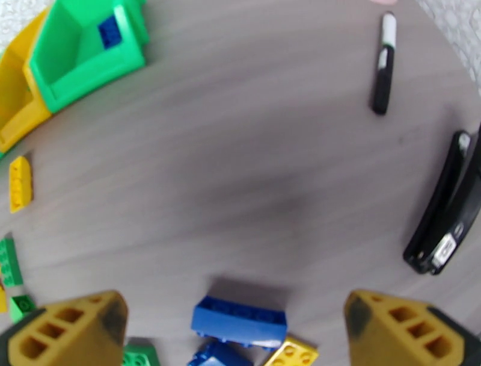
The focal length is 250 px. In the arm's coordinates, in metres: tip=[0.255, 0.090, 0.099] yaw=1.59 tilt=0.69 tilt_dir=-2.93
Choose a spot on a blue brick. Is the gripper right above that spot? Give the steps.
Blue brick: at (224, 321)
Going straight down, the gripper lands at: (261, 275)
Error right in the picture ≈ -0.022 m
Error up in the picture ≈ -0.028 m
Picture right, in the arm's axes = (cos(yaw), sin(yaw)) = (cos(1.59), sin(1.59)) = (-0.019, 1.000)
Picture up, in the arm's axes = (-sin(yaw), cos(yaw)) = (-1.000, -0.019)
Move = error right * picture right + error up * picture up = -0.022 * (-0.019, 1.000) + (-0.028) * (-1.000, -0.019) = (0.028, -0.021) m
Target = tip + move = (0.255, 0.090) + (0.028, -0.021) = (0.283, 0.069) m
Length of the move = sqrt(0.028^2 + (-0.021)^2) = 0.035 m
Lined up (within 0.02 m)? 0.035 >= 0.02, so no
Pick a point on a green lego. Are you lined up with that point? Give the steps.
Green lego: at (136, 355)
Going straight down, the gripper lands at: (261, 275)
Error right in the picture ≈ -0.103 m
Error up in the picture ≈ -0.078 m
Picture right, in the arm's axes = (cos(yaw), sin(yaw)) = (cos(1.59), sin(1.59)) = (-0.019, 1.000)
Picture up, in the arm's axes = (-sin(yaw), cos(yaw)) = (-1.000, -0.019)
Move = error right * picture right + error up * picture up = -0.103 * (-0.019, 1.000) + (-0.078) * (-1.000, -0.019) = (0.080, -0.102) m
Target = tip + move = (0.255, 0.090) + (0.080, -0.102) = (0.335, -0.012) m
Length of the move = sqrt(0.080^2 + (-0.102)^2) = 0.130 m
Lined up (within 0.02 m)? 0.130 >= 0.02, so no
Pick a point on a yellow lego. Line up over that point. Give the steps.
Yellow lego: at (294, 352)
Going straight down, the gripper lands at: (261, 275)
Error right in the picture ≈ 0.026 m
Error up in the picture ≈ -0.064 m
Picture right, in the arm's axes = (cos(yaw), sin(yaw)) = (cos(1.59), sin(1.59)) = (-0.019, 1.000)
Picture up, in the arm's axes = (-sin(yaw), cos(yaw)) = (-1.000, -0.019)
Move = error right * picture right + error up * picture up = 0.026 * (-0.019, 1.000) + (-0.064) * (-1.000, -0.019) = (0.064, 0.027) m
Target = tip + move = (0.255, 0.090) + (0.064, 0.027) = (0.319, 0.117) m
Length of the move = sqrt(0.064^2 + 0.027^2) = 0.069 m
Lined up to begin with (within 0.02 m)? 0.069 >= 0.02, so no
